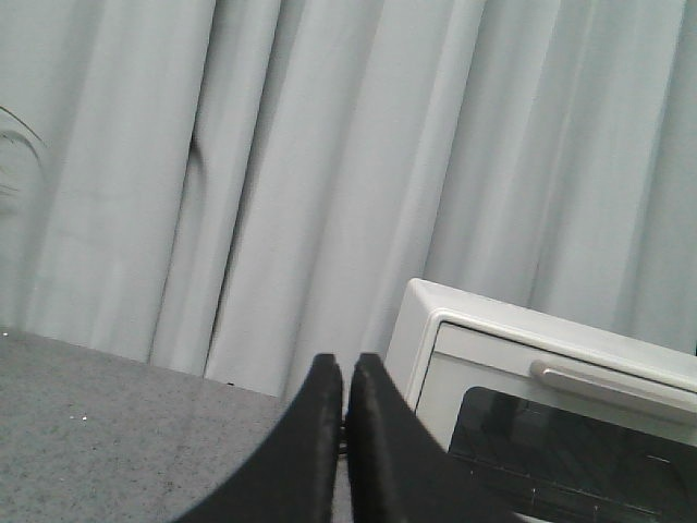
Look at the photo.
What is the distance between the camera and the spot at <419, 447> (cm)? 7.4
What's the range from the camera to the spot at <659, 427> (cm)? 40.3
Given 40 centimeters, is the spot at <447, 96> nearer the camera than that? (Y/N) N
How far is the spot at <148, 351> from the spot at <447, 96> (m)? 0.499
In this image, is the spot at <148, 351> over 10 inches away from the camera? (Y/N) Y
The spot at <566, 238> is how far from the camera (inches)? 27.3
